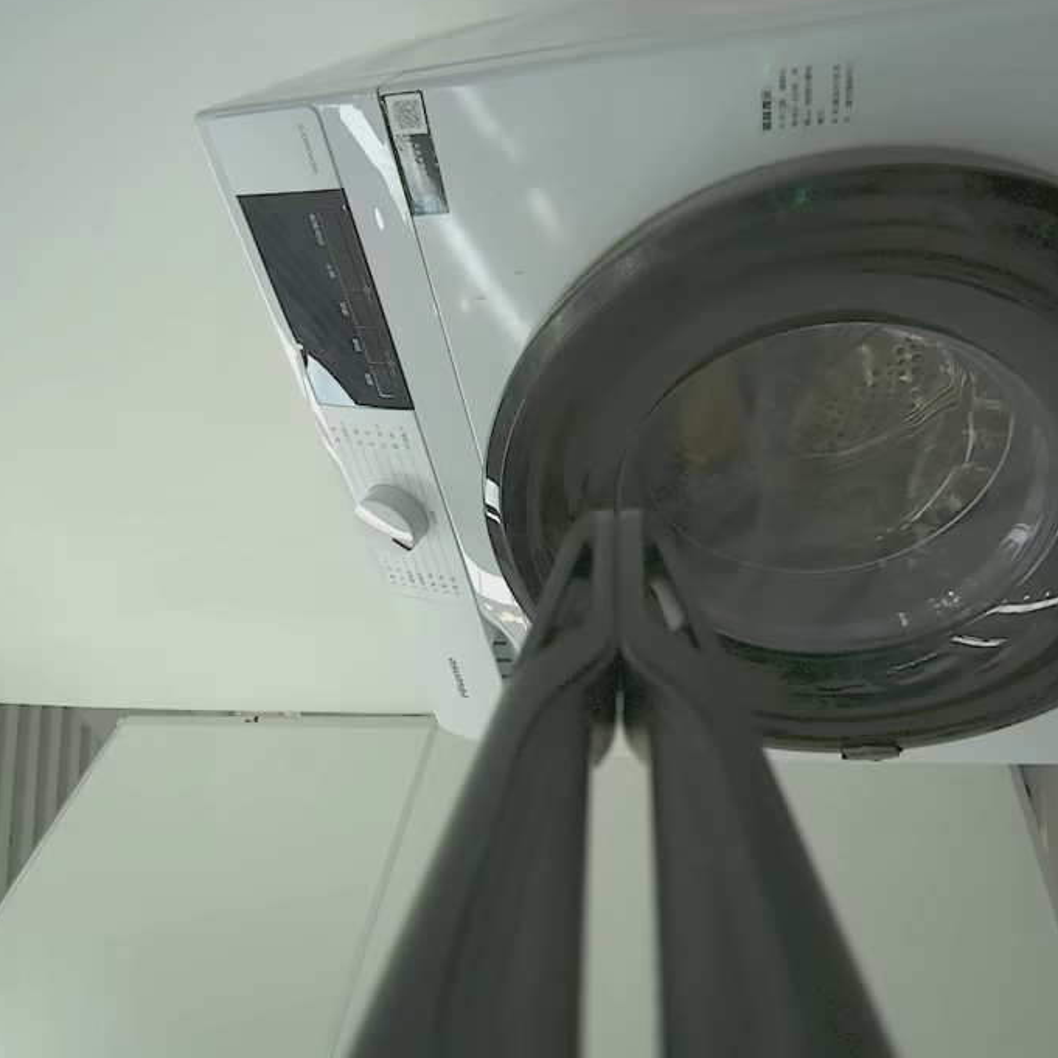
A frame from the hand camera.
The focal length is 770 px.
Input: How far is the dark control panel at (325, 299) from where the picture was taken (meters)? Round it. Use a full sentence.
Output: The range from the camera to the dark control panel at (325, 299) is 0.50 m.
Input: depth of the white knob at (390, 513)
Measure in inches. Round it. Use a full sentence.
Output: The depth of the white knob at (390, 513) is 23 in.
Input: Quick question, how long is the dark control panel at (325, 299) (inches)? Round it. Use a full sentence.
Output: The estimated length of the dark control panel at (325, 299) is 6 in.
